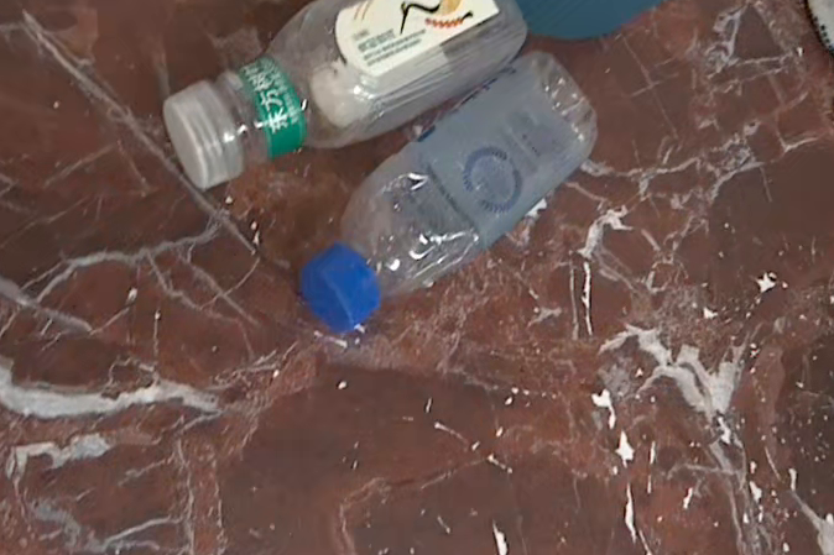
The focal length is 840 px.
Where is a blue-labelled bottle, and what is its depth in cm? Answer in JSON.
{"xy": [448, 194], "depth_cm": 35.3}
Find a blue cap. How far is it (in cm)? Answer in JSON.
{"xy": [342, 282], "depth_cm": 33.6}
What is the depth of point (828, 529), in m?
0.443
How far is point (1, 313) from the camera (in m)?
0.326
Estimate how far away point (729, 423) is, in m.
0.439
